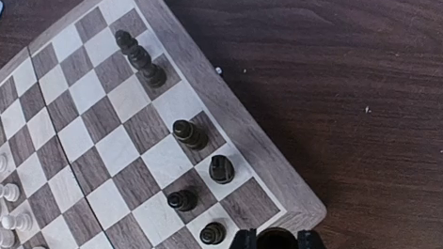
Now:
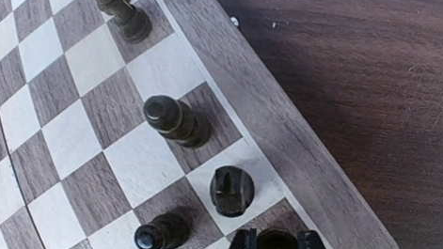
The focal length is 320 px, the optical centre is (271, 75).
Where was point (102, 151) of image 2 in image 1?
[139, 156]
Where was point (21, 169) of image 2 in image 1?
[80, 173]
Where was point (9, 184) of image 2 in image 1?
[70, 184]
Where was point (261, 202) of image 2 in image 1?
[238, 179]
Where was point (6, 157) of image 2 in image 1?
[67, 166]
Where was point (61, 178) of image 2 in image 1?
[112, 176]
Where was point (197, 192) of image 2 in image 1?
[201, 176]
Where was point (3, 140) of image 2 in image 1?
[63, 154]
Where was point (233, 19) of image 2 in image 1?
[218, 68]
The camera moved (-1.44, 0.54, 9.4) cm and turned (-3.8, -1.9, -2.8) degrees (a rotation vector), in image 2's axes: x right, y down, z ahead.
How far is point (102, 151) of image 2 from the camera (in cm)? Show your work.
In image 1: (139, 156)
Lens distortion: too large to triangulate
Depth by eye ≈ 13.1 cm
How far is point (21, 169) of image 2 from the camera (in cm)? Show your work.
In image 1: (80, 173)
Lens distortion: too large to triangulate
Depth by eye ≈ 12.8 cm
